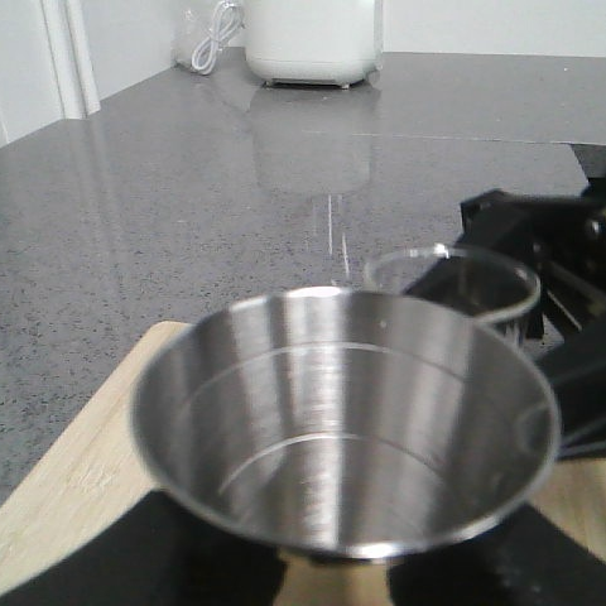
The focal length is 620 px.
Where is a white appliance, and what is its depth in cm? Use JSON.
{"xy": [299, 41], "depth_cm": 91.1}
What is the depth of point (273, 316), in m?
0.122
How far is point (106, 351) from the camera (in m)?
0.361
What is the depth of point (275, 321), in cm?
12.3
